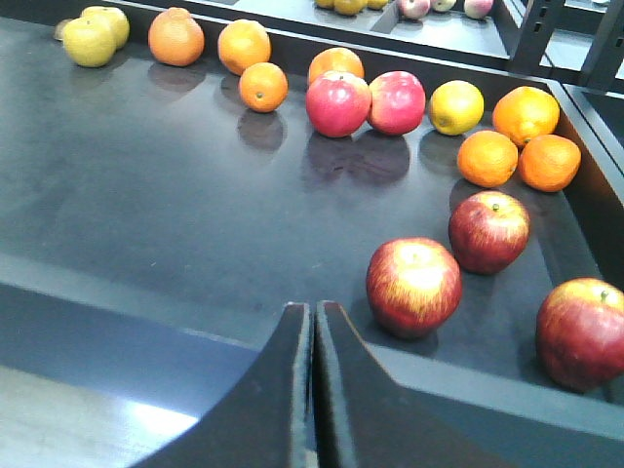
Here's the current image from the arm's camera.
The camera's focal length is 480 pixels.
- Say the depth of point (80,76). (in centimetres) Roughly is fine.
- 79 cm
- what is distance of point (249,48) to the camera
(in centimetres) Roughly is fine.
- 84 cm
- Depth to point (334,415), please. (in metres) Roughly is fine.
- 0.07 m
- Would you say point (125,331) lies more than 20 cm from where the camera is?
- yes
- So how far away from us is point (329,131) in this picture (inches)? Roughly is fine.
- 28 in
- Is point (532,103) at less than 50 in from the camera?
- yes
